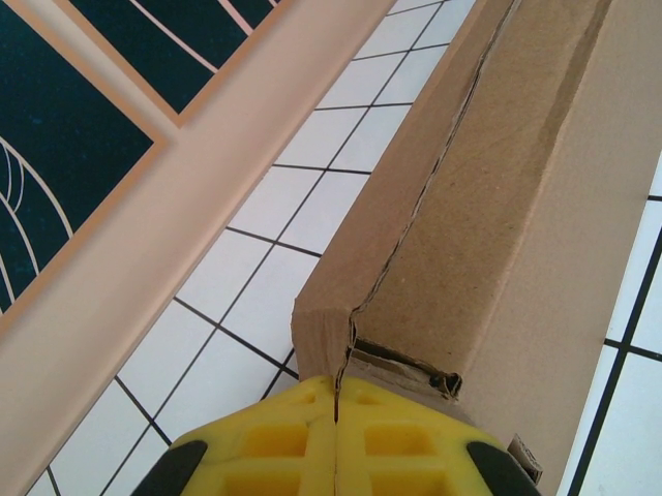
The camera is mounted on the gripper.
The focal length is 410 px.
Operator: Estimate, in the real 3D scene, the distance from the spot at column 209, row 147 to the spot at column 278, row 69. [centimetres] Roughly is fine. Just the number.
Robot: 15
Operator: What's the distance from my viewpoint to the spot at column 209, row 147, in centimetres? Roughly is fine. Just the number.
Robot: 50
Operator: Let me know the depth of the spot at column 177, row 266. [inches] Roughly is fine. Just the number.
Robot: 19
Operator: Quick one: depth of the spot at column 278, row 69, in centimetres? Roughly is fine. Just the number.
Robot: 54
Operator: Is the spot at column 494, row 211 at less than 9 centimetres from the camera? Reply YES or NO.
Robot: NO.
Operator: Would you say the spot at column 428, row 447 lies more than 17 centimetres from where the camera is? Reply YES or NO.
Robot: NO.
